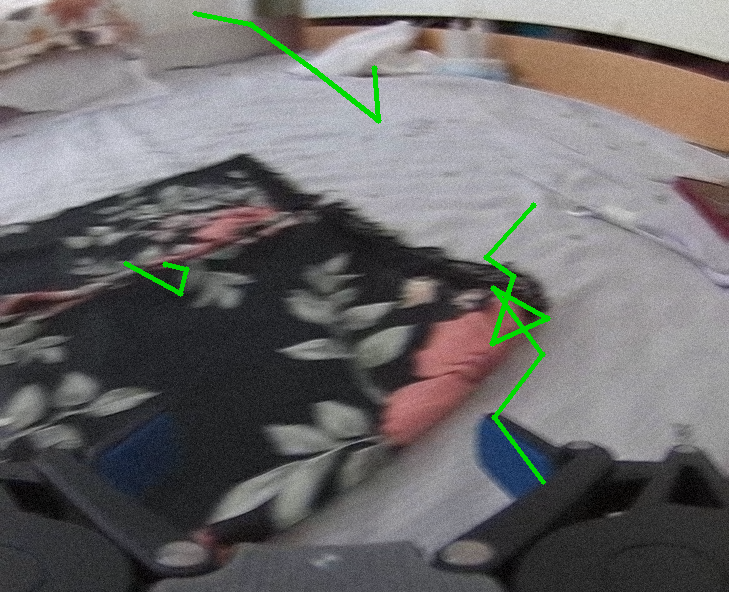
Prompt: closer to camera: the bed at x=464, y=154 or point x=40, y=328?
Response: point x=40, y=328

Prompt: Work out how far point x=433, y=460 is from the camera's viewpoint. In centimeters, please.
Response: 18.1 cm

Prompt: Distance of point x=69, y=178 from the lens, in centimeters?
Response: 53.8 cm

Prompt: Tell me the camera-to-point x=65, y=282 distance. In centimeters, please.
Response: 30.1 cm

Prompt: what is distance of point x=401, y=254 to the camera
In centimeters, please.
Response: 30.2 cm

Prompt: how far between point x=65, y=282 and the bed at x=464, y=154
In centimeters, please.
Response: 38.8 cm

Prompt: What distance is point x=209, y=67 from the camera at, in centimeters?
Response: 147.4 cm

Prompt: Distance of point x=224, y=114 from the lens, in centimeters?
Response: 74.4 cm

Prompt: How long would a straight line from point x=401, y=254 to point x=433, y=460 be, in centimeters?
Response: 15.1 cm

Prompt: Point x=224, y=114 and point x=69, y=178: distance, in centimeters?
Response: 29.5 cm

